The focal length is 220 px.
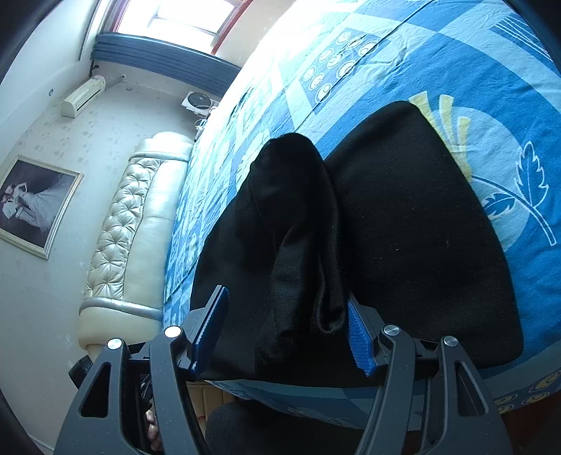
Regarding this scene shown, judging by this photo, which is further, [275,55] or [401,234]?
[275,55]

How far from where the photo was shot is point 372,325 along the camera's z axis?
3.13 inches

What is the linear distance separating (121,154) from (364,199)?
91.79 inches

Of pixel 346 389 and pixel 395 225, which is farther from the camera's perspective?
pixel 346 389

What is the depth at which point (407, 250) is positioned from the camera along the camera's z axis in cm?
9.0

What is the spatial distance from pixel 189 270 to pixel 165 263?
68.2 centimetres

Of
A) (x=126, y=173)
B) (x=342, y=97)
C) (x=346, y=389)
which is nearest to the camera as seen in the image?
(x=346, y=389)

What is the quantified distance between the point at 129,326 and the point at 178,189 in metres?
1.024

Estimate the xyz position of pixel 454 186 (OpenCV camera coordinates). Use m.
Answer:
(0.080, -0.023, 0.075)

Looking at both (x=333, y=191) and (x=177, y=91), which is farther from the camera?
(x=177, y=91)

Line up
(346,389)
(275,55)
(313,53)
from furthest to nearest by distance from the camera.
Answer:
(275,55)
(313,53)
(346,389)

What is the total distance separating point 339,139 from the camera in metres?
0.192

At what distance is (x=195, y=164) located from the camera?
51.39 inches

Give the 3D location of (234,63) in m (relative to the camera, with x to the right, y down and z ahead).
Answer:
(-0.672, -2.351, 2.189)

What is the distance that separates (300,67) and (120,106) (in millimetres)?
2829

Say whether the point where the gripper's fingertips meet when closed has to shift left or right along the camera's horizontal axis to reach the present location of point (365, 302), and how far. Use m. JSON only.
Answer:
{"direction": "right", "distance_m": 0.043}

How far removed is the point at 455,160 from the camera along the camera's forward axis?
9.5cm

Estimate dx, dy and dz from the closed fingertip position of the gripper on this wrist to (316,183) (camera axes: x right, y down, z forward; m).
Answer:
(0.019, -0.068, 0.001)

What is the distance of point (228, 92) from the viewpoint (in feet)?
3.865

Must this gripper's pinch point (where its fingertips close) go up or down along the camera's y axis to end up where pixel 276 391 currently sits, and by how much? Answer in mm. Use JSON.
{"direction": "down", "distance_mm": 130}

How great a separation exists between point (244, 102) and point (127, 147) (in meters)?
1.840

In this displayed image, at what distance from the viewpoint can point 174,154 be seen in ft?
5.159

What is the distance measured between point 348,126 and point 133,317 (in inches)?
49.60

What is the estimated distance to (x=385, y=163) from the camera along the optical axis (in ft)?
0.330

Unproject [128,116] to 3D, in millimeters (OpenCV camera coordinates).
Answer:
(-1839, -1406, 1770)

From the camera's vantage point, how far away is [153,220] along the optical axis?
4.102ft

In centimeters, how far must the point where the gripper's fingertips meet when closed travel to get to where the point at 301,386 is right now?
10.2
